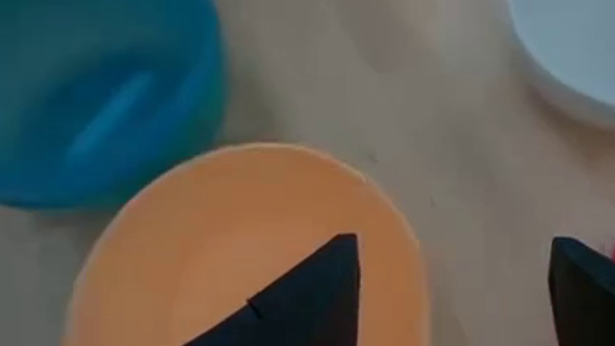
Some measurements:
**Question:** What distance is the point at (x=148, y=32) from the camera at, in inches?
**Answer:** about 15 in

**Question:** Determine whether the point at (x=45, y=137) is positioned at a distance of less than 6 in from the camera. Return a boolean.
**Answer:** false

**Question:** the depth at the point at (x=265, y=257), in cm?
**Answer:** about 33 cm

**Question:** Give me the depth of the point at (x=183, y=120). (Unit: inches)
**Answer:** about 11 in

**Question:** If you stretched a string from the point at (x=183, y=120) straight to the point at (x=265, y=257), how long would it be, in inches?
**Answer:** about 4 in

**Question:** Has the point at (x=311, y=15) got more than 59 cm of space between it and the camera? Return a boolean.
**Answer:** false

